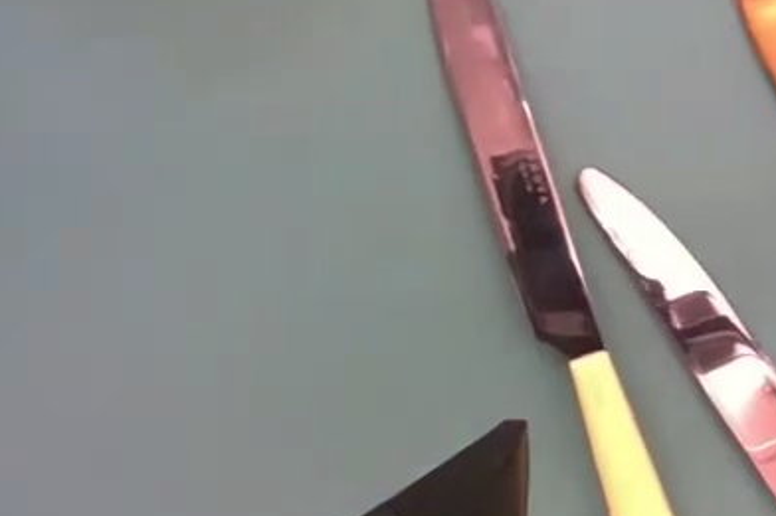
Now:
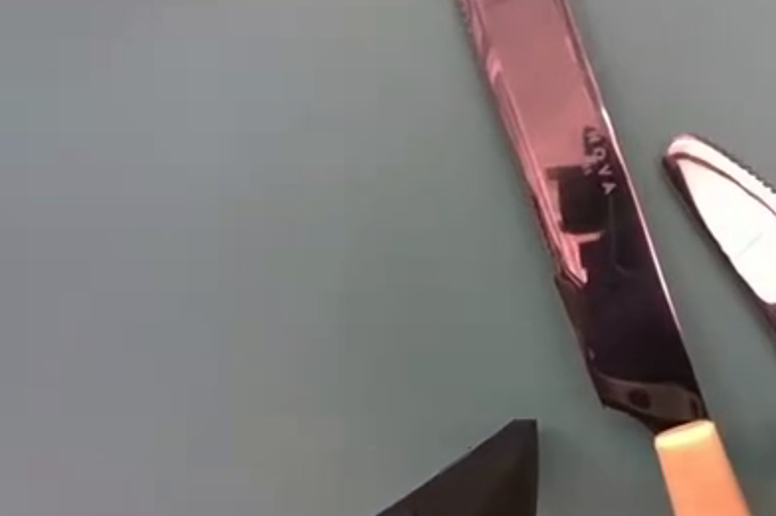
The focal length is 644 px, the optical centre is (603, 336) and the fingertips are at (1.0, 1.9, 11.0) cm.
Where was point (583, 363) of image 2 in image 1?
[524, 309]
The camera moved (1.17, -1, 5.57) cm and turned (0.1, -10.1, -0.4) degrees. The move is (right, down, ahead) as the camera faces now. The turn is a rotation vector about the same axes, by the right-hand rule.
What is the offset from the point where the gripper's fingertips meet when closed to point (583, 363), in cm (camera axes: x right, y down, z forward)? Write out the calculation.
Match in image 1: (524, 309)
Lens distortion: small
With the camera's turn undone = (524, 309) rotated by (-0.1, 10.1, 0.4) degrees = (638, 310)
Disparity in x = 638 - 583 = 55 px
Pixels from centre = 638 - 603 = 35 px
Depth = (focal length · move right - pixels from centre · move ahead) / disparity = (644 · 1.17 - 35 · 5.57) / 55 = (753.48 - 194.95) / 55 = 558.53 / 55 = 10.2 cm
Right of the camera = (x - centre x) · depth / focal length = (583 - 603) · 10.2 / 644 = -0.3 cm
Down from the camera = (y - centre y) · depth / focal length = (363 - 336) · 10.2 / 644 = 0.4 cm
From the fingertips = (right, down, depth) - fingertips = (-0.3, 0.4, 10.2) - (1.0, 1.9, 11.0) = (-1.3, -1.5, -0.8) cm
Would closing now pinch that exact spot? maybe
